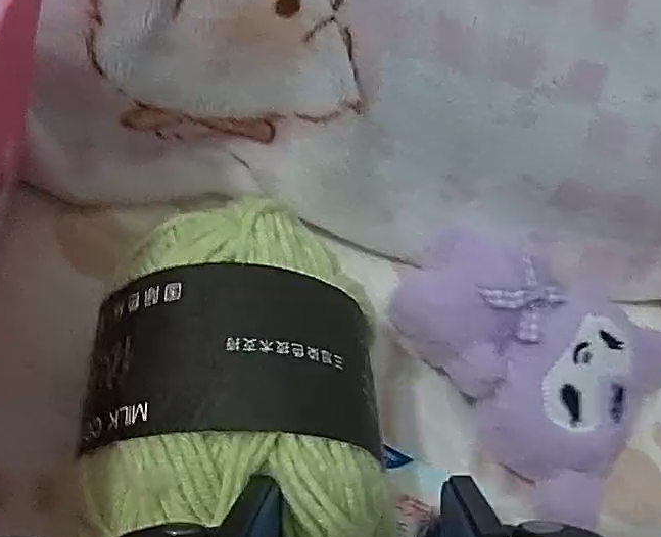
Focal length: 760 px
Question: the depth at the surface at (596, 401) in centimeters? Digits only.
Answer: 24.0

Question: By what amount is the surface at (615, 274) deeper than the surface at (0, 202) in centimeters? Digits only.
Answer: 11.1

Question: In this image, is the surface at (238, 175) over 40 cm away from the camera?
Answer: No

